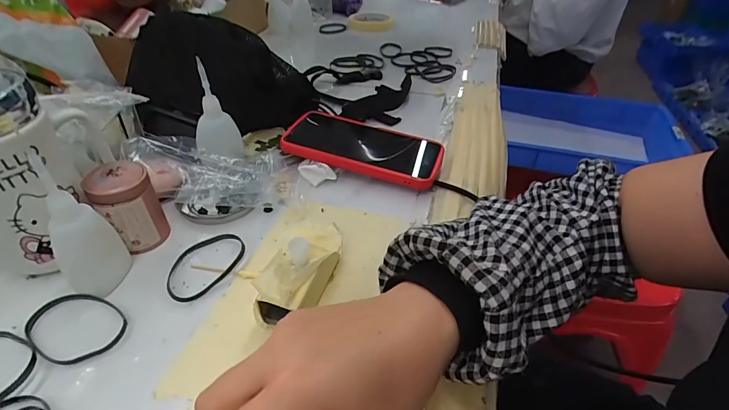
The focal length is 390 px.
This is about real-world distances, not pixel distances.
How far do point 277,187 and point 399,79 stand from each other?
0.34 metres

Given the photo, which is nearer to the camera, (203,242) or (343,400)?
(343,400)

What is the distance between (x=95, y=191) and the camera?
0.941 feet

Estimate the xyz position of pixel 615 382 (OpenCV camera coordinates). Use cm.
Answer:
(24.0, 17.0, 37.3)

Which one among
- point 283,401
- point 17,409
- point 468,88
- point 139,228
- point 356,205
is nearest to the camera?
point 283,401

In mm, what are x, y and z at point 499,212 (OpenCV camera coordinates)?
(101, 5, 290)

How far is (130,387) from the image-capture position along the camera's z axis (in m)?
0.24

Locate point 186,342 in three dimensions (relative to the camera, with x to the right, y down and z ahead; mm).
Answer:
(-122, 93, 265)

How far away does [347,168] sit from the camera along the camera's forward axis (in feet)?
1.31

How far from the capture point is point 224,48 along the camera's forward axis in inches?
17.05

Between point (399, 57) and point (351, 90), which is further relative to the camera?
point (399, 57)

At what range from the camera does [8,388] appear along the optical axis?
0.23m

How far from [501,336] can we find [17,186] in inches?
12.48

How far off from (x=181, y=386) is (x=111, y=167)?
180 mm

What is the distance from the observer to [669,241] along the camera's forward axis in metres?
0.26

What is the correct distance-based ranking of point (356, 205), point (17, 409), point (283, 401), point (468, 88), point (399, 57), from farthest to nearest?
point (399, 57)
point (468, 88)
point (356, 205)
point (17, 409)
point (283, 401)

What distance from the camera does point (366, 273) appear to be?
31.5 centimetres

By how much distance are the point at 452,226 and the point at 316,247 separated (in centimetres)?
10.3

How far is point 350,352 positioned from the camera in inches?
6.87

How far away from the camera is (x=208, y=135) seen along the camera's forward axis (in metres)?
0.39

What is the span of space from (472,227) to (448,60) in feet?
1.67

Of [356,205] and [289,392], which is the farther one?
[356,205]

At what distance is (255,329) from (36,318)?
0.500 ft
